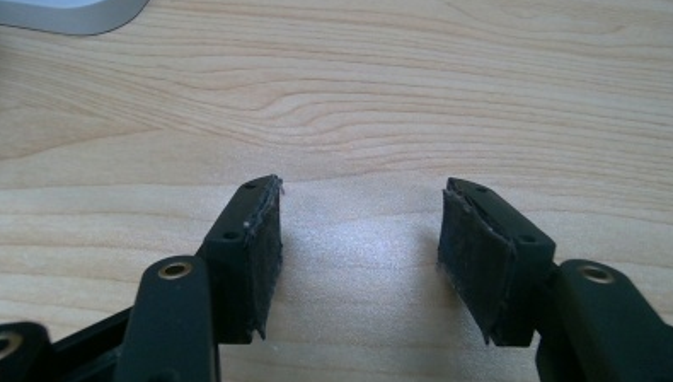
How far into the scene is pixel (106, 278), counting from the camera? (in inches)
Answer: 4.0 in.
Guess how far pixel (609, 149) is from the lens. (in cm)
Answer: 12.8 cm.
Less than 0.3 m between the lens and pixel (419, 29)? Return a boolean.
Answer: True
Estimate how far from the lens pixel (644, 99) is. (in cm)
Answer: 14.1 cm.
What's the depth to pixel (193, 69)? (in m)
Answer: 0.143 m.
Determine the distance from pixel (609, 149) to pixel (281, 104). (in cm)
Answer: 11.5 cm.
